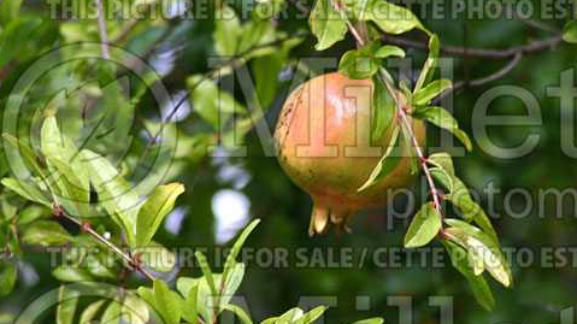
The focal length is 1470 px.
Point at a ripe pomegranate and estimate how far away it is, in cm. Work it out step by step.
Location: (337, 148)
Opposite edges: (316, 77), (349, 229)
Span in the image = √((349 - 316)² + (229 - 77)²) = 156 px
Actual span ≈ 8.4 cm
Distance = focal length · actual span / span in the image = 1470 · 8.4 / 156 = 79.2 cm
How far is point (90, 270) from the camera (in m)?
0.878
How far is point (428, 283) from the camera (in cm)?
122.7
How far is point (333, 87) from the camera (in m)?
0.805
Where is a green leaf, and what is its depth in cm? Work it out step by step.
Location: (113, 193)
Opposite edges: (89, 151), (135, 243)
Span in the image = √((135 - 89)² + (243 - 151)²) = 103 px
Actual span ≈ 5.6 cm
Distance = focal length · actual span / span in the image = 1470 · 5.6 / 103 = 79.9 cm
